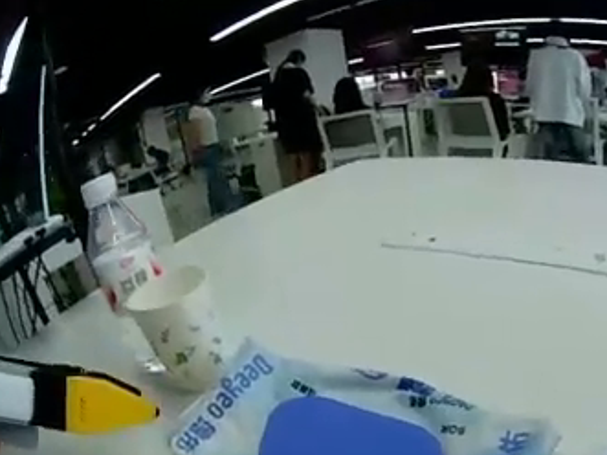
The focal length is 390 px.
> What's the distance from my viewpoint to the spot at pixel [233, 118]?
558 centimeters
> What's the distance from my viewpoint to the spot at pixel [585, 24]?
389 centimeters
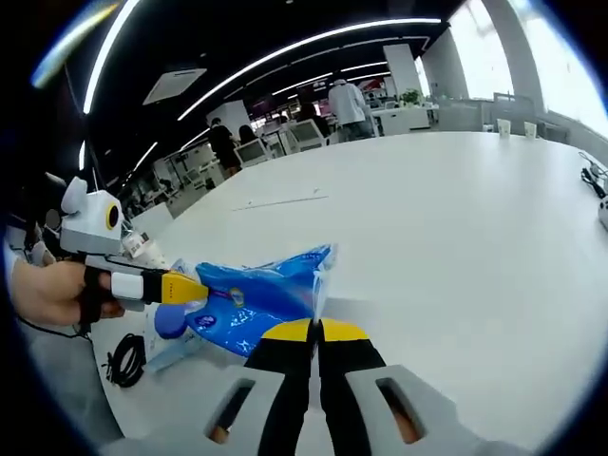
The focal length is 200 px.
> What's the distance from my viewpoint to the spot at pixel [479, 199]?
24 centimeters
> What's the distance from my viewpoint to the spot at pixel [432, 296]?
16 centimeters
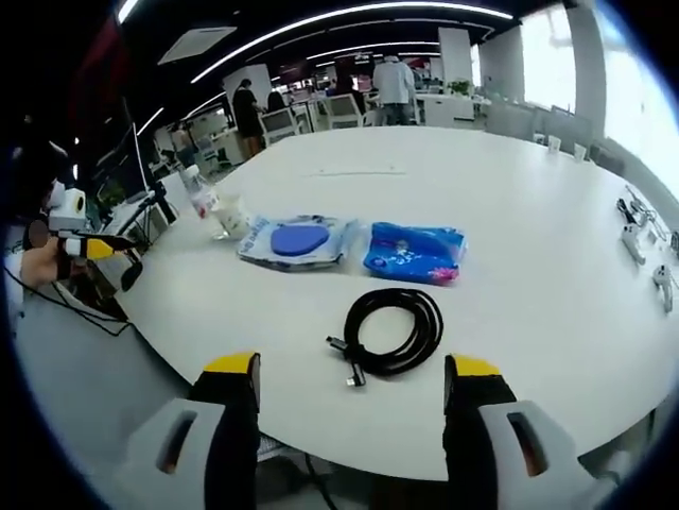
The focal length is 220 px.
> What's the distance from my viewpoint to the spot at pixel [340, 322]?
26 centimeters
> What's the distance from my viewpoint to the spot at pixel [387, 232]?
31 centimeters
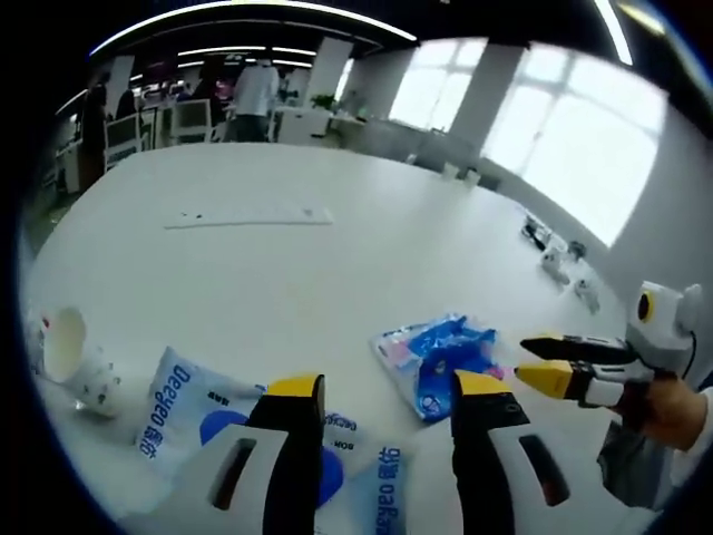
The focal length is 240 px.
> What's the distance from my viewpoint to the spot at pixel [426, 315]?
30 centimeters
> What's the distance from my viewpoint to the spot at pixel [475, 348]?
25 centimeters
